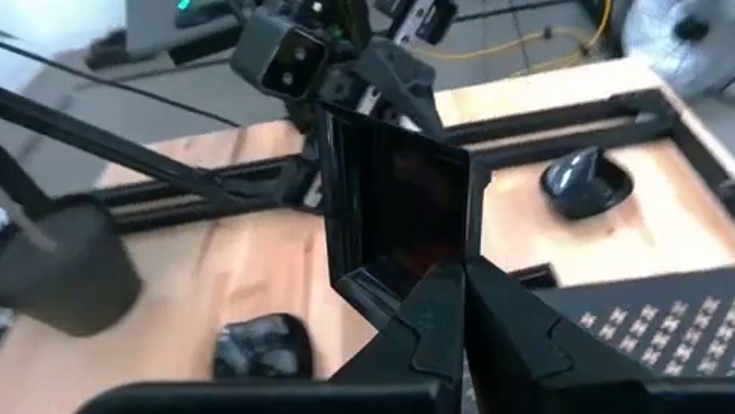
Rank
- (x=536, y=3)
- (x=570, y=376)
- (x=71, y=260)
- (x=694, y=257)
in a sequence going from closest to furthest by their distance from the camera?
1. (x=570, y=376)
2. (x=694, y=257)
3. (x=71, y=260)
4. (x=536, y=3)

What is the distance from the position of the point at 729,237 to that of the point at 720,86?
5.016 ft

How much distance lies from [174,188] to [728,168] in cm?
61.2

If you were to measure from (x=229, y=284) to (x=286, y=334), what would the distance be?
12.1cm

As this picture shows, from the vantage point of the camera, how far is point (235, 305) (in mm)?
493

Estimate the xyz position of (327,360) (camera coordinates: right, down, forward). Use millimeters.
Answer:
(-32, 130, 426)

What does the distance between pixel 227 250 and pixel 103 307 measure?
124 mm

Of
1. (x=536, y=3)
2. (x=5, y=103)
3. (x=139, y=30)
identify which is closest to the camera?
(x=5, y=103)

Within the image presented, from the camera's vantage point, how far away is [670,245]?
16.42 inches

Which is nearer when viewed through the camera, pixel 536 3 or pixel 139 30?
pixel 139 30

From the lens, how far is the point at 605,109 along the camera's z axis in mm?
547

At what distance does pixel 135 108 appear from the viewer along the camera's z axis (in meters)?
2.783

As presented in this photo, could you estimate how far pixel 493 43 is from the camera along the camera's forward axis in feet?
8.232

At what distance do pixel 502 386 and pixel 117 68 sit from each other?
11.974ft

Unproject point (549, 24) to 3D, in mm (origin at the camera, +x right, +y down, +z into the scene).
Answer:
(984, -983, 2513)

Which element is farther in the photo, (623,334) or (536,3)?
(536,3)

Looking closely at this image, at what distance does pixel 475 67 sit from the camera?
237.0 cm

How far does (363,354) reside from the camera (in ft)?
0.211

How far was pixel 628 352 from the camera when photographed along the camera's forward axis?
231 mm

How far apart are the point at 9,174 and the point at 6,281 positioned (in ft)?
0.505

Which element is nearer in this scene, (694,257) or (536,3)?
(694,257)

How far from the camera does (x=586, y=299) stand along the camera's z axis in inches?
10.08

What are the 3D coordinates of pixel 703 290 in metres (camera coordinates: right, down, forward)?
(0.178, 0.045, 0.242)
